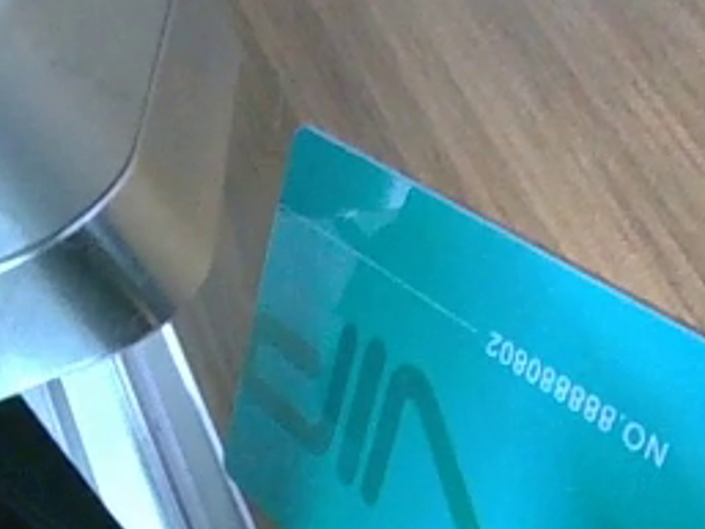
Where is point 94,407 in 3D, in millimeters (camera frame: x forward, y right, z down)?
(205, -46, 26)

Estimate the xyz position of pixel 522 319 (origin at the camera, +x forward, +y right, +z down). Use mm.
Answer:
(116, 19, 6)

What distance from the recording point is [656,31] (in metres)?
0.10

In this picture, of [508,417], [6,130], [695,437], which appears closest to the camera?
[6,130]

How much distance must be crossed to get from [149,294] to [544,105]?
5.9 centimetres

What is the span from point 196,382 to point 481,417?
67 mm

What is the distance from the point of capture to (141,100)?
0.07m

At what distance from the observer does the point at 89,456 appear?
0.21 meters

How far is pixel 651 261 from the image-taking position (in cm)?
10.2

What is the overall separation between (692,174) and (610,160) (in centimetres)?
1.1

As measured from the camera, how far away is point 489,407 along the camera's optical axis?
120 mm

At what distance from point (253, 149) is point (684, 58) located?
77mm

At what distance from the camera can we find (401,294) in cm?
13.3

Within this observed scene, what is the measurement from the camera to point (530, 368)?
115mm

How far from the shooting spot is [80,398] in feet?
0.69

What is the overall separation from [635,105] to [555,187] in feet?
0.04

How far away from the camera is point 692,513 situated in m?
0.10

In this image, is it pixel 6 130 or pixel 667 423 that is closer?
pixel 6 130

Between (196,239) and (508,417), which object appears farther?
(508,417)

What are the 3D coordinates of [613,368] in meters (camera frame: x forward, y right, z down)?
(0.105, 0.026, 0.010)

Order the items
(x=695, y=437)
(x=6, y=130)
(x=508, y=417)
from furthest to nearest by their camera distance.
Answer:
(x=508, y=417), (x=695, y=437), (x=6, y=130)
